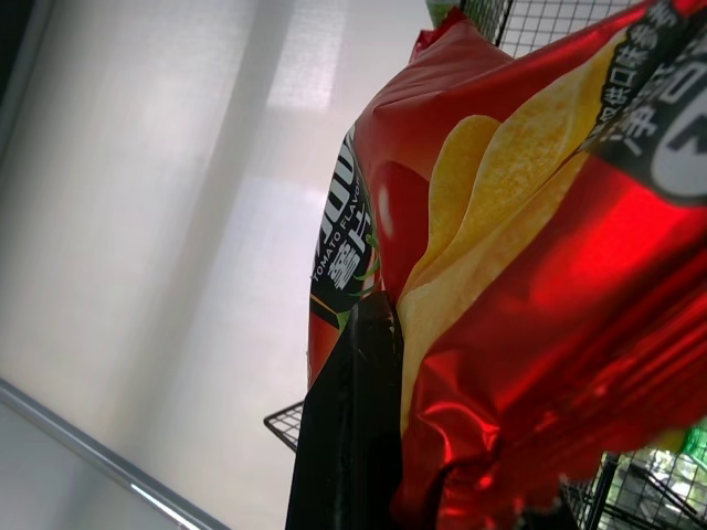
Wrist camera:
the spot at pixel column 238, row 298 distance from lens = 32 inches
the spot at pixel column 190, row 436 z distance from camera = 33 inches
lens-to-spot at pixel column 236, row 134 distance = 32 inches
nearest pick (the spot at pixel column 445, row 264, the spot at pixel column 253, row 244) = the spot at pixel column 445, row 264
measured depth of the spot at pixel column 394, row 110 = 4 inches
the spot at pixel column 267, row 264 z-depth = 31 inches
